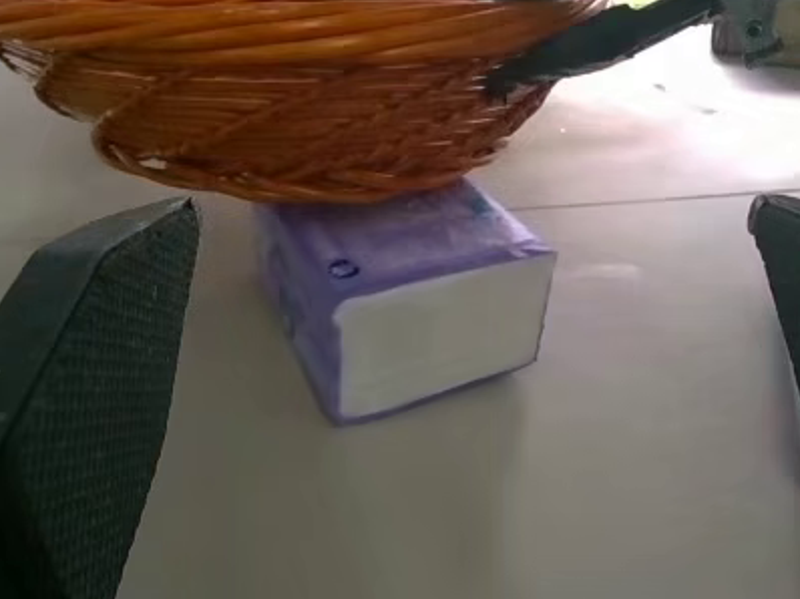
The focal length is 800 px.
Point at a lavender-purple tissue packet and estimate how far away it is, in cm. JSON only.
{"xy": [411, 298], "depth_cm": 27.2}
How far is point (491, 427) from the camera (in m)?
0.294
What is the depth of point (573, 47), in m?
0.276
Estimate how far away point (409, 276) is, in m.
0.275
